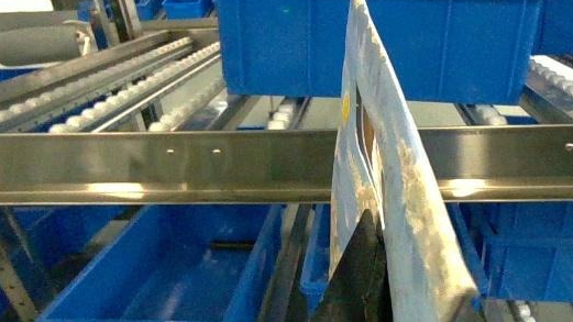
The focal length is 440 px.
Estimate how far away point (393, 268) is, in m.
0.078
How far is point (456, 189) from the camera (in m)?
0.525
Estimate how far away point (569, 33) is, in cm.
87.1
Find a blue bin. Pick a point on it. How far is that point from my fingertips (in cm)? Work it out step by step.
Where the fingertips would meet: pixel (383, 222), depth ≈ 10.1 cm
Blue bin: pixel (165, 303), depth ≈ 102.8 cm
Forward = object depth − fingertip depth = 102.8 − 10.1 = 92.7 cm
Right of the fingertips ≈ -43.1 cm
Down from the fingertips ≈ 40.3 cm
Straight-line distance = √(forward² + right² + down²) = √(92.7² + (-43.1)² + 40.3²) = 109.9 cm
